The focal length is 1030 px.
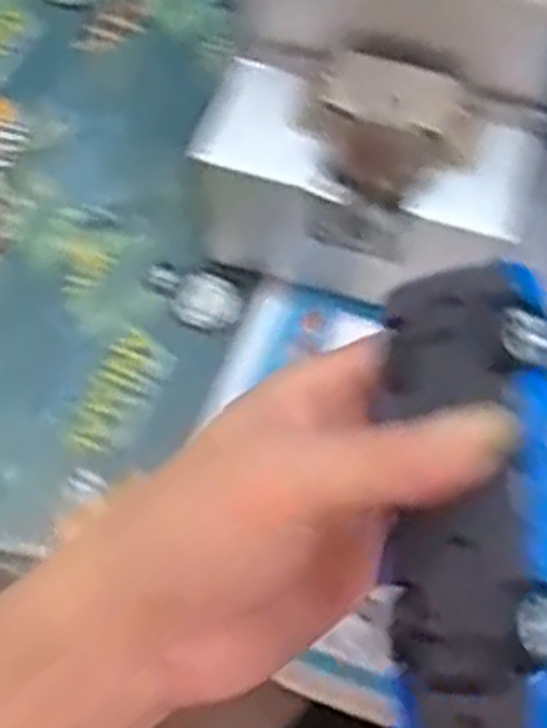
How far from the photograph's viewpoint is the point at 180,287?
45.1 centimetres

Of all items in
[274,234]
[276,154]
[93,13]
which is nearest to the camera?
[276,154]

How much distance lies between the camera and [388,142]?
0.377m

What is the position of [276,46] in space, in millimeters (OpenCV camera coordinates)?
(1, -126, 396)

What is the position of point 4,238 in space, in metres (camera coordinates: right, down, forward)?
(-0.121, -0.058, 0.467)

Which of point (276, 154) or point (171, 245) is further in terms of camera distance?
point (171, 245)

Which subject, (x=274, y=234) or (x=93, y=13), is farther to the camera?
(x=93, y=13)

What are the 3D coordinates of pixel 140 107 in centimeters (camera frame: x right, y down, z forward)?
(-6.5, -12.4, 49.0)

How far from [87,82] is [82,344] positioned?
0.145m

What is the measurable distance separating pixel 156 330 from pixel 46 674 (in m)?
0.176

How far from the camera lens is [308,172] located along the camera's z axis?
382 millimetres

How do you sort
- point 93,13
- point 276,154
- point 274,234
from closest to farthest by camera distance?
1. point 276,154
2. point 274,234
3. point 93,13

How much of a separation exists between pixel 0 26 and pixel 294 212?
0.193 metres

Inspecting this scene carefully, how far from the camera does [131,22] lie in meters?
0.519

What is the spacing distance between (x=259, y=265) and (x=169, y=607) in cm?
19.7

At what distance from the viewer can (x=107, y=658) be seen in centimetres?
29.9

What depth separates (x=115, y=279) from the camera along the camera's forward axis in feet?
1.487

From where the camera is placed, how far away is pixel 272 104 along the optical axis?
0.392m

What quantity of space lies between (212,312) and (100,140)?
0.351ft

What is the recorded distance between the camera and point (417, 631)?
0.288 metres

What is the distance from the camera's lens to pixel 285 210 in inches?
17.86

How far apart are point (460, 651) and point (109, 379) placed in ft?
0.676
